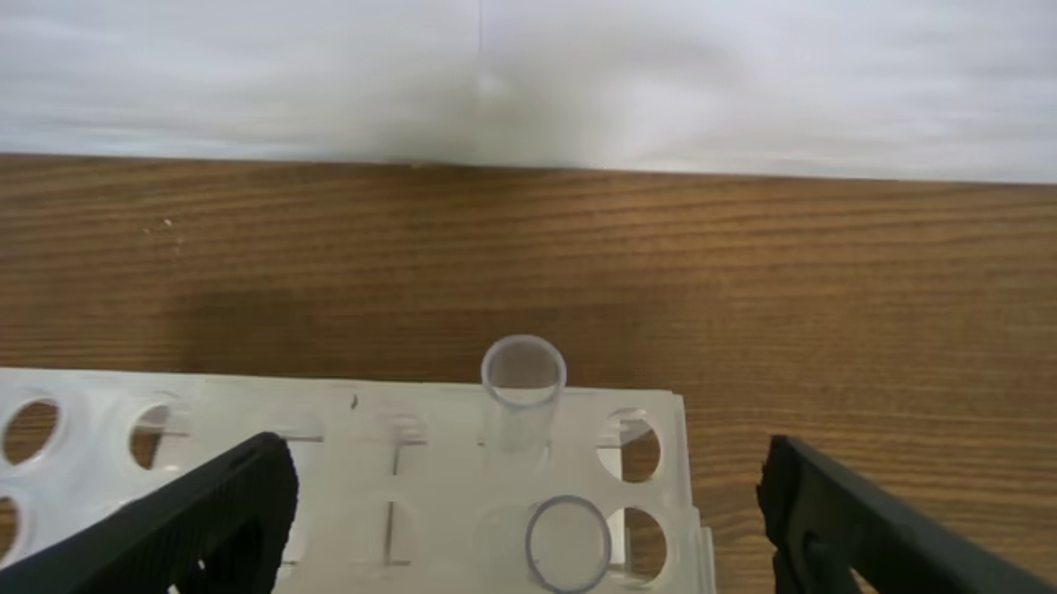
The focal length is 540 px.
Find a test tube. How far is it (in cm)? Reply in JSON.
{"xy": [522, 438], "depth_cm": 14.1}
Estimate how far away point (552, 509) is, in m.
0.136
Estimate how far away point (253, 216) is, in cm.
26.0
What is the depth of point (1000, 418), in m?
0.246
